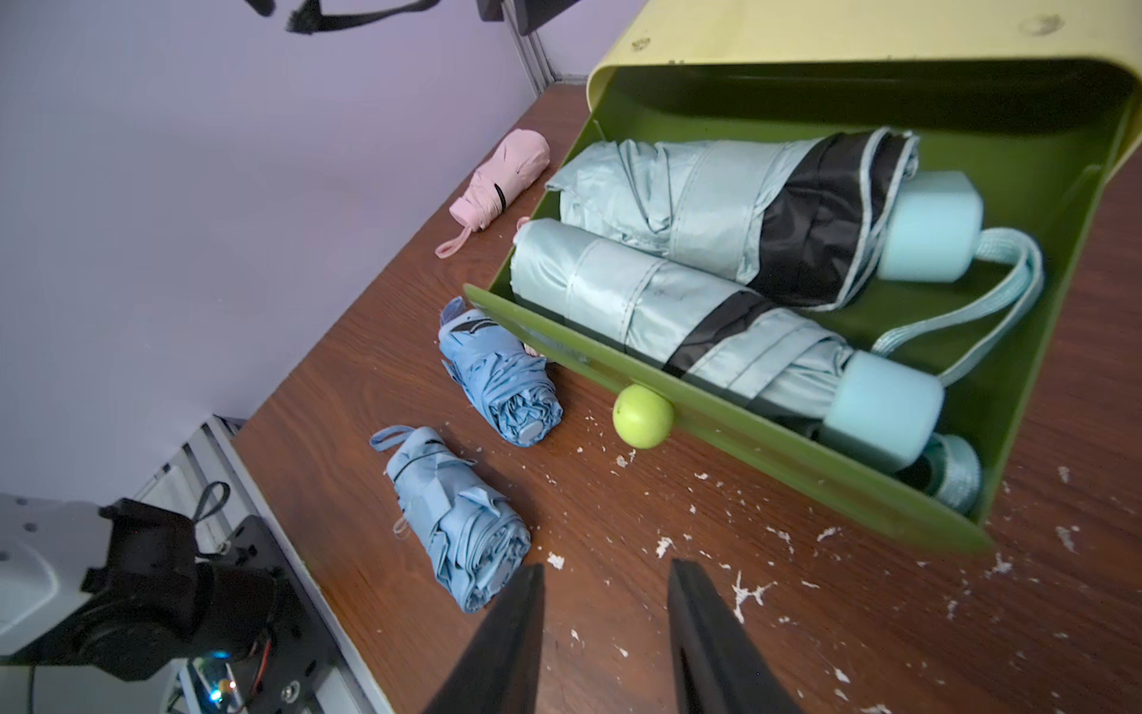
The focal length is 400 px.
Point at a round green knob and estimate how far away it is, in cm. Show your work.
Location: (642, 415)
Edges: (615, 402), (669, 434)
Apparent size = sqrt((669 - 615)^2 + (434 - 402)^2) = 63 px
Physical size ≈ 2.4 cm
Depth = focal length * physical size / apparent size = 400 * 2.4 / 63 = 15.2 cm
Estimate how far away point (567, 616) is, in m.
0.286
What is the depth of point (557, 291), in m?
0.163
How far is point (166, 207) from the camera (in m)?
0.443
